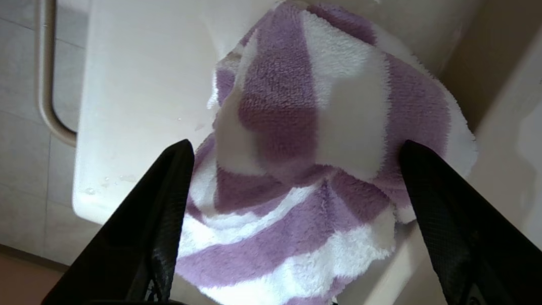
In this picture, how far from the camera is the surface at (527, 85) in centimetres? Return JSON. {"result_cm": 13.3}
What is the depth value of the surface at (298, 220) in centimetres? Return JSON. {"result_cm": 17.4}
What's the camera depth reading for the surface at (110, 87) in centimetres? Return JSON. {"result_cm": 22.3}
The surface at (422, 259) — depth in centimetres? Return JSON. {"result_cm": 17.1}
What's the camera's distance to the surface at (180, 47) in centimetres? Return JSON. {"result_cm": 21.0}
Report the depth value at the surface at (156, 18). Report lengths in centimetres. Return JSON. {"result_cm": 20.6}
